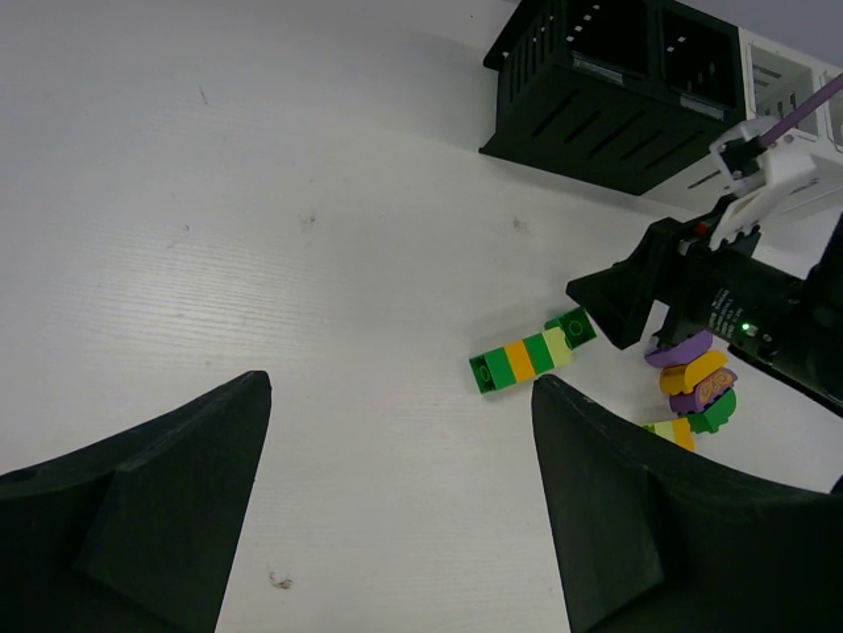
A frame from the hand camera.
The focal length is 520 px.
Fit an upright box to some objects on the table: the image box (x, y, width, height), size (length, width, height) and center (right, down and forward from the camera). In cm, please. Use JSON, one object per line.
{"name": "green block", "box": [470, 348, 46, 45], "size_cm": [3.0, 1.9, 3.0], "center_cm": [5.8, 4.6, 42.6]}

